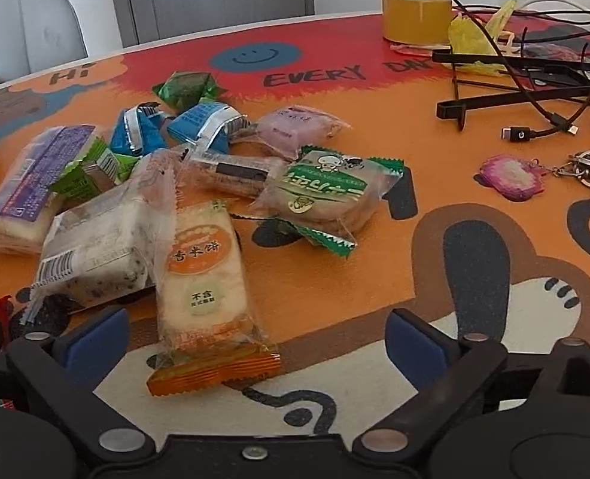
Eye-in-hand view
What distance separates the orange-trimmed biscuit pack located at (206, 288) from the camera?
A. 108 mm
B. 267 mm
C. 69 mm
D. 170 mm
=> D
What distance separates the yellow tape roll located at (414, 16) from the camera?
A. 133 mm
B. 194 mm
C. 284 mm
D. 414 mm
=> D
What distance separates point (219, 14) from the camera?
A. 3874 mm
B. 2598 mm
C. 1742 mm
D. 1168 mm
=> C
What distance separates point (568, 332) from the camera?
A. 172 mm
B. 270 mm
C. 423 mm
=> A
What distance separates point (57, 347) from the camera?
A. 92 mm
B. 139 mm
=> A
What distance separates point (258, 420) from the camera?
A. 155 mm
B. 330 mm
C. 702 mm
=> A
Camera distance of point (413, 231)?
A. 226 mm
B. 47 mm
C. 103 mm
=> A
